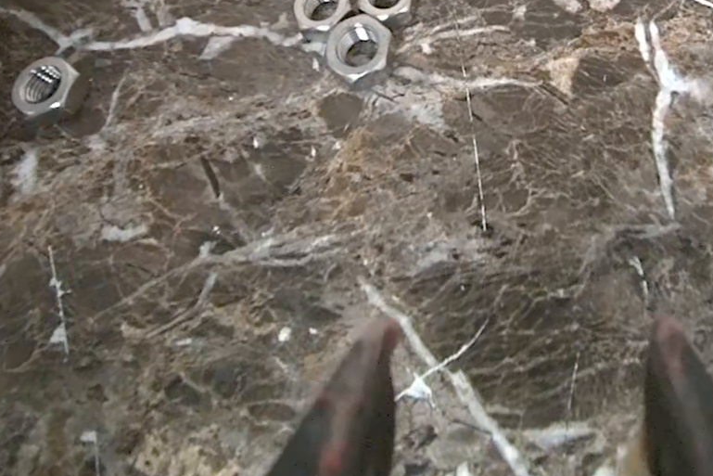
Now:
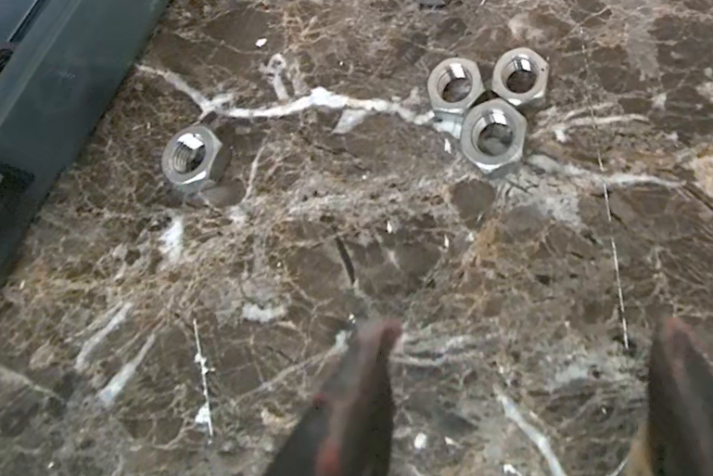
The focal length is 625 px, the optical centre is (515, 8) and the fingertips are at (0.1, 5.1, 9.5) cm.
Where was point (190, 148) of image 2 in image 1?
[44, 79]
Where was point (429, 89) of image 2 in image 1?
[296, 12]
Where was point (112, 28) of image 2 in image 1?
out of view
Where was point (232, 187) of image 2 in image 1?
[91, 117]
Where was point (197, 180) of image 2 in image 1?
[52, 109]
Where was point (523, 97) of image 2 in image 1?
[388, 13]
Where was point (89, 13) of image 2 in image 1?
out of view
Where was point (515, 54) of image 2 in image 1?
out of view
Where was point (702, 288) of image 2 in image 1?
[555, 172]
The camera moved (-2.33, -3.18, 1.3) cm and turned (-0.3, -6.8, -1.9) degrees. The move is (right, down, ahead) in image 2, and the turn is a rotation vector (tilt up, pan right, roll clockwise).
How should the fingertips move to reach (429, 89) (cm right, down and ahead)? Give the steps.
In image 1: (296, 12)
Lens distortion: small
With the camera's turn undone = (296, 12) rotated by (0.3, 6.8, 1.9) degrees = (376, 3)
Shift in y = 3 - 89 = -86 px
Pixels from centre = 3 - 8 = -5 px
Depth = (focal length * move down - pixels from centre * move ahead) / shift = (625 * (-3.18) - (-5) * 1.3) / (-86) = (-1987.5 - (-6.5)) / (-86) = -1981 / (-86) = 23.0 cm
Right of the camera ≈ -3.2 cm
Down from the camera ≈ 2.8 cm
Offset = (right, down, depth) - fingertips = (-3.2, 2.8, 23.0) - (0.1, 5.1, 9.5) = (-3.3, -2.3, 13.5) cm
Between the fingers? no
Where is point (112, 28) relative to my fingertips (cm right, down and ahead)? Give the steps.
In image 1: out of view, so can't triangulate
Estimated depth ≈ 25.0 cm
Right of the camera = (x - centre x) * depth / focal length = (112 - 515) * 25.0 / 625 = -16.1 cm
Down from the camera = (y - centre y) * depth / focal length = (28 - 8) * 25.0 / 625 = 0.8 cm
Offset = (right, down, depth) - fingertips = (-16.1, 0.8, 25.0) - (0.1, 5.1, 9.5) = (-16.2, -4.3, 15.5) cm
Between the fingers? no
